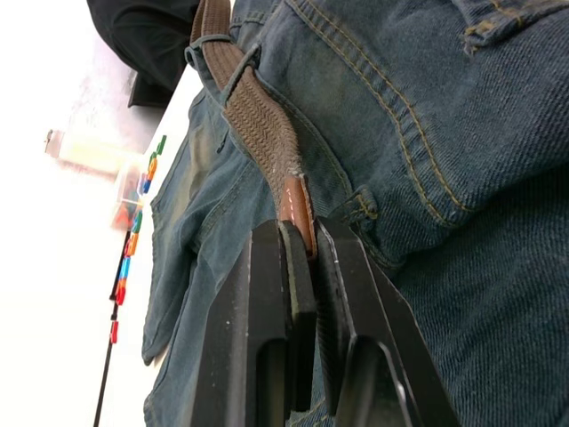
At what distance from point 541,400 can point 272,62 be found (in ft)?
0.573

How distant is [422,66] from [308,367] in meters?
0.101

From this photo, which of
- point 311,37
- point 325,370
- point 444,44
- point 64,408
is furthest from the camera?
point 64,408

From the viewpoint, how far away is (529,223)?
8.6 centimetres

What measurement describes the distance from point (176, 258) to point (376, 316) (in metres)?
0.278

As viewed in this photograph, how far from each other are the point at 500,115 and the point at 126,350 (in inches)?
22.69

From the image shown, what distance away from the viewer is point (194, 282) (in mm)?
305

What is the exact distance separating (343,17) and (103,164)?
2.517 feet

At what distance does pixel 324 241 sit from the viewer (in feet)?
0.259

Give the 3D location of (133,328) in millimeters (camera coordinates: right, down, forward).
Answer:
(-225, 173, 523)

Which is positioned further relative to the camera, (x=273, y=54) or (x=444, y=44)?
(x=273, y=54)

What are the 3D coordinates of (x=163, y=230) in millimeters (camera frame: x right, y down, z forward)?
(-157, 23, 456)

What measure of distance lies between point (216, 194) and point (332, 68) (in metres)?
0.162

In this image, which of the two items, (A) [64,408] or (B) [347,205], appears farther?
(A) [64,408]

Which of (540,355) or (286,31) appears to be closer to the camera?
(540,355)

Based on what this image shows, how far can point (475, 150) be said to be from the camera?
0.289ft

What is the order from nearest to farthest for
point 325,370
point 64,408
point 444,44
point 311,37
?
point 325,370 < point 444,44 < point 311,37 < point 64,408

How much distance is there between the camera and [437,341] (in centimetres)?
10.2

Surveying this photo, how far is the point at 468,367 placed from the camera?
9.4 cm

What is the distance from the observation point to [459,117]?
9.6 cm

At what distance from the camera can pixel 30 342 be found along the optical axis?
568mm

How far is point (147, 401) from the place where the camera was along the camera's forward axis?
1.166 feet

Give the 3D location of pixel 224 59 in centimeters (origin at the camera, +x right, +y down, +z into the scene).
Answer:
(-2.8, -7.4, 16.7)
